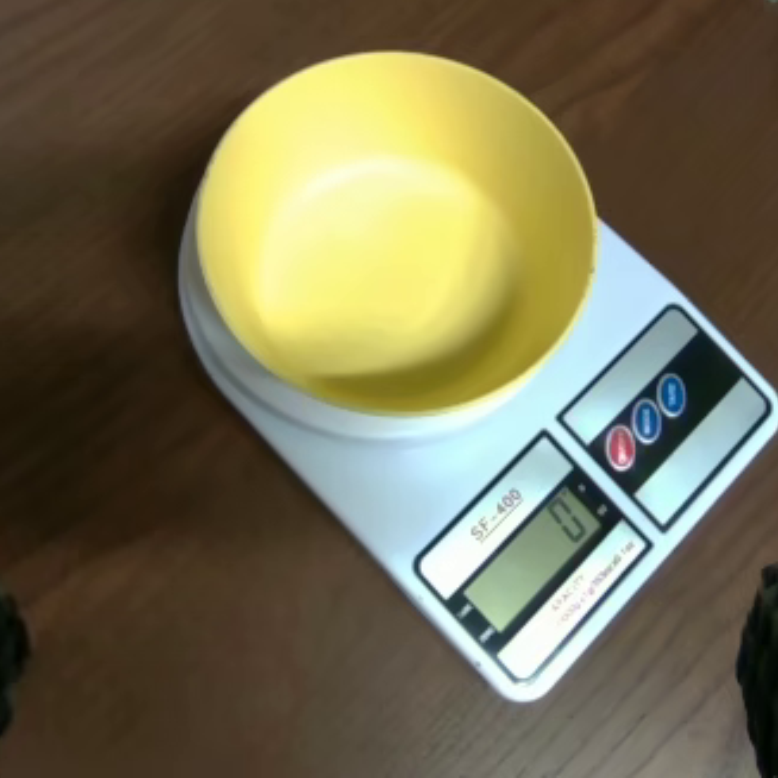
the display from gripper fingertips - 0.185 m.
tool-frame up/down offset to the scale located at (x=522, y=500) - 0.093 m down.
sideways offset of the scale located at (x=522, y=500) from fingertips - 0.046 m right.
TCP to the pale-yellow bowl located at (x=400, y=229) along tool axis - 0.202 m.
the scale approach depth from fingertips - 0.148 m.
